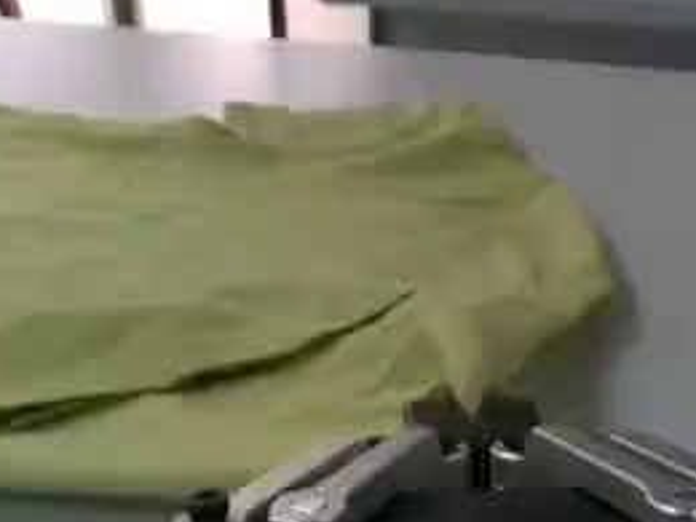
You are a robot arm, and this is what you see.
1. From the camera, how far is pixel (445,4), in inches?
Approximately 46.9 inches
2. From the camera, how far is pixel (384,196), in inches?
Approximately 17.2 inches
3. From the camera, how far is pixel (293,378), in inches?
Approximately 12.1 inches
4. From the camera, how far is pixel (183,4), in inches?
Approximately 79.3 inches
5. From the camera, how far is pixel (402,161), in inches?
Approximately 18.1 inches
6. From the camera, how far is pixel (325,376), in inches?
Approximately 12.1 inches
